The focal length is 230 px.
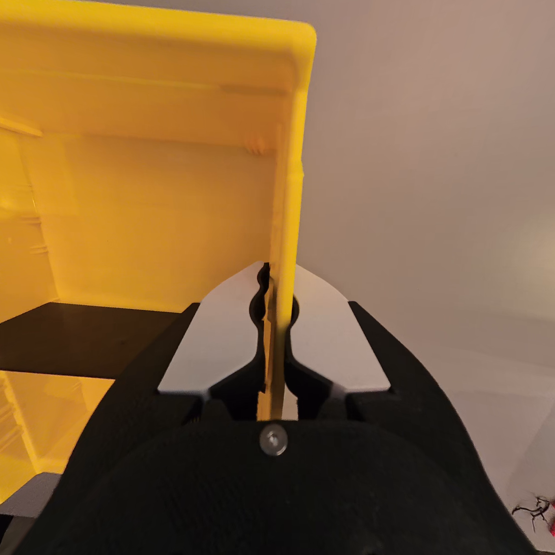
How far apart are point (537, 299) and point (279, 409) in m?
0.224

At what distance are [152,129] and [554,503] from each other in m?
0.607

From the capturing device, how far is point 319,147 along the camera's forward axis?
0.159 metres

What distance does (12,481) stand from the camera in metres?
0.184

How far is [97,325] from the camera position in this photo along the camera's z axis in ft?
0.571

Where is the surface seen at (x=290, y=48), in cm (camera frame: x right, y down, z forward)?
(0.4, -7.2, 7.3)

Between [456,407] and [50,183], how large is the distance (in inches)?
15.55

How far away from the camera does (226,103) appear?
0.356 ft

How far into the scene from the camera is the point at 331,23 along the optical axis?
0.450ft

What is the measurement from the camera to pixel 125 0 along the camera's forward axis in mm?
139

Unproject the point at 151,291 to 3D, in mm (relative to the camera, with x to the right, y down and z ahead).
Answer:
(-106, 12, 196)

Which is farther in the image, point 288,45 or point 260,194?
point 260,194

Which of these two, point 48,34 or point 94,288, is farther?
point 94,288

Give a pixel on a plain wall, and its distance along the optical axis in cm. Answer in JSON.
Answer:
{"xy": [420, 180], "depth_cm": 16.2}

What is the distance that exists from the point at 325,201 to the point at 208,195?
0.085m

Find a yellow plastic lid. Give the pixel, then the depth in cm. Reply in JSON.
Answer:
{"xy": [150, 150], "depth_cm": 16.1}

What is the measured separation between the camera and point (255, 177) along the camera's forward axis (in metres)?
0.164

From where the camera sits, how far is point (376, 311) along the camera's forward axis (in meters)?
0.196

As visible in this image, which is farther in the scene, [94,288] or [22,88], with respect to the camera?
[94,288]
